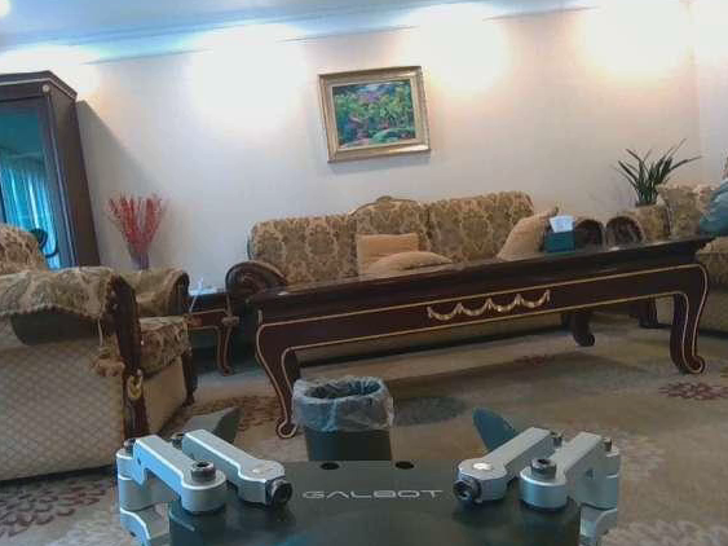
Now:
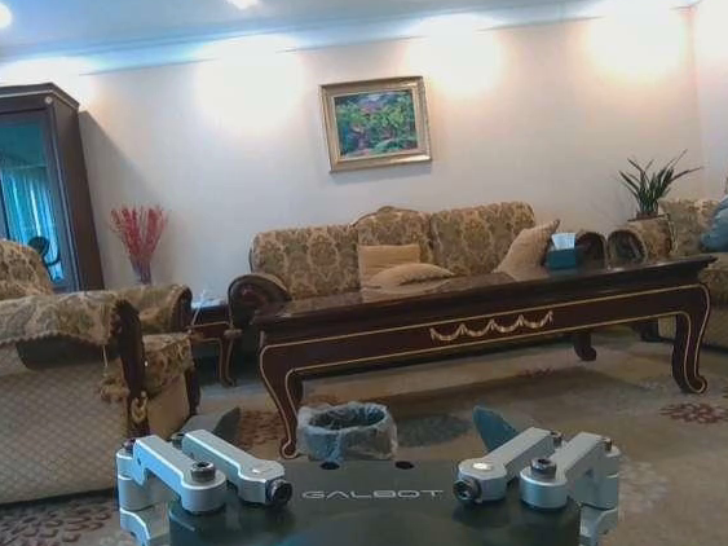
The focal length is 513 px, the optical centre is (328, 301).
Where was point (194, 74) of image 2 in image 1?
[193, 64]
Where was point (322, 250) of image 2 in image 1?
[320, 239]
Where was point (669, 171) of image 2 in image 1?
[667, 161]
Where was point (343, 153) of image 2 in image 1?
[341, 143]
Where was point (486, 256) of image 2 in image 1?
[485, 246]
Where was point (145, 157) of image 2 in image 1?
[143, 146]
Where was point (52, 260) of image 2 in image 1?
[50, 252]
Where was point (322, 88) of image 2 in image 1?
[320, 78]
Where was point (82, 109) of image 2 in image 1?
[79, 98]
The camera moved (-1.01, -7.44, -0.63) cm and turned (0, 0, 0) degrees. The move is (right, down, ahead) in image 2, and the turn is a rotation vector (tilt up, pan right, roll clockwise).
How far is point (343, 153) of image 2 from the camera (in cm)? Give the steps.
In image 1: (341, 143)
Lens distortion: small
With the camera's turn undone = (341, 143) rotated by (0, 0, 0) degrees = (341, 143)
Parallax in y = 143 − 153 = -10 px
Pixels from centre = 143 − 301 = -158 px
Depth = (focal length × move down − pixels from centre × move ahead) / parallax = (513 × (-7.44) − (-158) × (-0.63)) / (-10) = (-3816.72 − 99.54) / (-10) = -3916.26 / (-10) = 391.6 cm
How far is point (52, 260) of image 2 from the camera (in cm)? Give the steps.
In image 1: (50, 252)
Lens distortion: small
With the camera's turn undone = (50, 252) rotated by (0, 0, 0) degrees = (50, 252)
Parallax in y = 252 − 260 = -8 px, too small to triangulate
Depth by eye ≈ 347.2 cm
